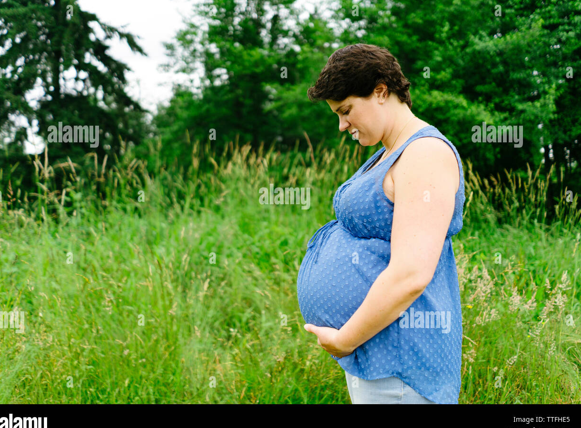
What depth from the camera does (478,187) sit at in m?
3.77

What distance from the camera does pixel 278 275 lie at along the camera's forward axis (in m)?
3.40

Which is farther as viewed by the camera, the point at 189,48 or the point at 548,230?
the point at 189,48

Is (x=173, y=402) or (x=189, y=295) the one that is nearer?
(x=173, y=402)

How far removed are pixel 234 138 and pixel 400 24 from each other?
6.19 m

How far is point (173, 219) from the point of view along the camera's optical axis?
4.34 m

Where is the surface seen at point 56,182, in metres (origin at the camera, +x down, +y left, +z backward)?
(-0.63, 4.65, -8.25)

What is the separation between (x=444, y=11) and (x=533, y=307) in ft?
20.4

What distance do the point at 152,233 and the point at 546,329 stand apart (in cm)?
332

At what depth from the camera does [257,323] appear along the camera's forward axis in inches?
121

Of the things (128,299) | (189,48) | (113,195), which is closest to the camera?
(128,299)

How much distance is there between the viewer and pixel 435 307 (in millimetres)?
1226

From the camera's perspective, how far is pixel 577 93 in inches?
209

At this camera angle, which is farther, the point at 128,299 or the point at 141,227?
the point at 141,227

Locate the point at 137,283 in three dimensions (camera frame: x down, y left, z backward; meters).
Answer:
(0.49, 1.08, -2.93)

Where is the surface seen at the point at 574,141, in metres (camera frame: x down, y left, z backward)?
(-0.89, -3.48, -5.19)

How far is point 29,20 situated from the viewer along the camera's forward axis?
27.4ft

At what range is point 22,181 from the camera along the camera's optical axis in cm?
764

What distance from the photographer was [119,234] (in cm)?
403

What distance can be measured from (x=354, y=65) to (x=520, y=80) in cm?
601

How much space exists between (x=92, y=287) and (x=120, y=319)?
0.32 metres

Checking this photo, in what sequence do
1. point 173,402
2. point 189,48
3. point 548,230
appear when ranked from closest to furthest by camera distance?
point 173,402 < point 548,230 < point 189,48
